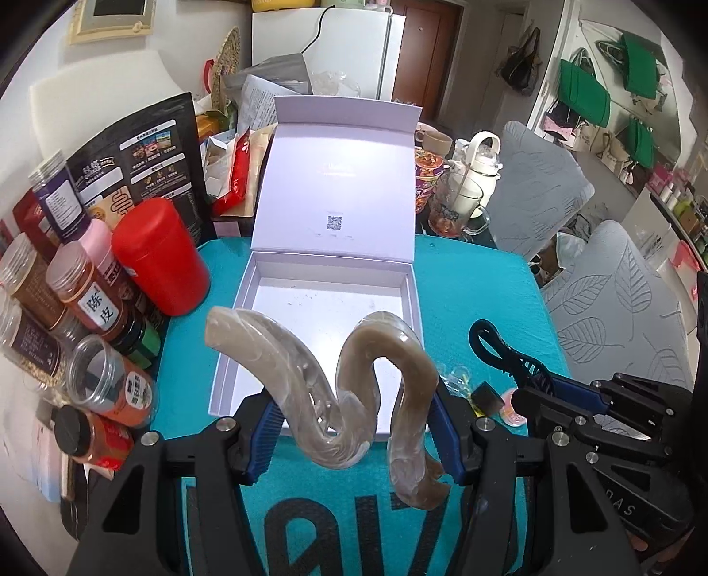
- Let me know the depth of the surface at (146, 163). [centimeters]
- 25.7 centimeters
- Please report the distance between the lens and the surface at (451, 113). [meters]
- 2.752 meters
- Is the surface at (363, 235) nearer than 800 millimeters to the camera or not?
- yes
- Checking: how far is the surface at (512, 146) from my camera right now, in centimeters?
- 68.3 centimeters
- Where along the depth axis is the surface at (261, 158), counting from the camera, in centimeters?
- 37.2 centimeters
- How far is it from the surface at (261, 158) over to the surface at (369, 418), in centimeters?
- 41.6 centimeters
